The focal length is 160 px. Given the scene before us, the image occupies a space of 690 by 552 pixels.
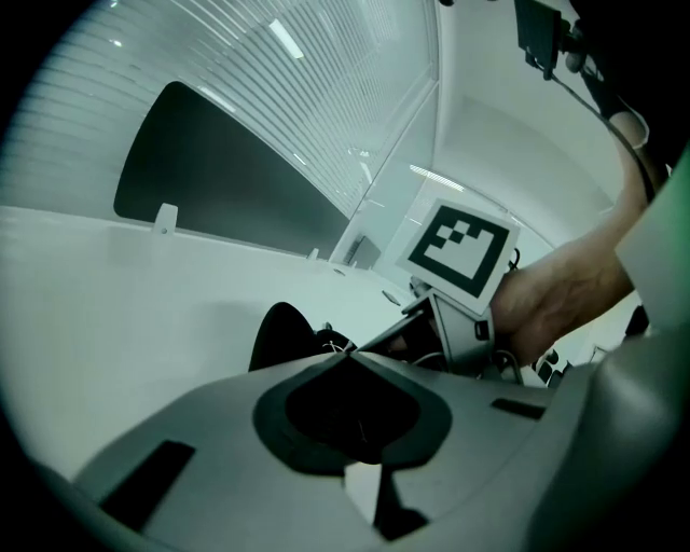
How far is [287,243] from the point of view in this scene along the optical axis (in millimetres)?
520

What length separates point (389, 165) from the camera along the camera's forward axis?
0.834m

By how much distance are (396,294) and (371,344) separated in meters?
1.061

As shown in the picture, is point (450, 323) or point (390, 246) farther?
point (390, 246)

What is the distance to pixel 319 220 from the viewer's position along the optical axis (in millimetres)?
590

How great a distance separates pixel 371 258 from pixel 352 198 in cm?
82.1

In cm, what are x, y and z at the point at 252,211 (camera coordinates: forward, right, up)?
(35.3, -22.6, 16.0)

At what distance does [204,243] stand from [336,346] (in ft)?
1.083

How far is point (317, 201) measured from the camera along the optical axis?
20.37 inches

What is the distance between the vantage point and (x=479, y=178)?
1492mm

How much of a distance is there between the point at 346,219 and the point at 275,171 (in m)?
0.444

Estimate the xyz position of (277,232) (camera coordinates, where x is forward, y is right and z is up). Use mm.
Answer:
(458, -202, 134)

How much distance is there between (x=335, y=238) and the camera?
760 mm

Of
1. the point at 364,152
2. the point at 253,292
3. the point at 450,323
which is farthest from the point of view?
the point at 364,152

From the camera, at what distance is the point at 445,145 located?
1589mm

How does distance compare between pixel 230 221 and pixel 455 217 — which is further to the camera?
pixel 230 221

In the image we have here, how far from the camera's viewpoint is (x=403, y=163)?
3.192ft

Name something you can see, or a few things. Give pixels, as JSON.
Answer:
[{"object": "case", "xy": [280, 336]}]
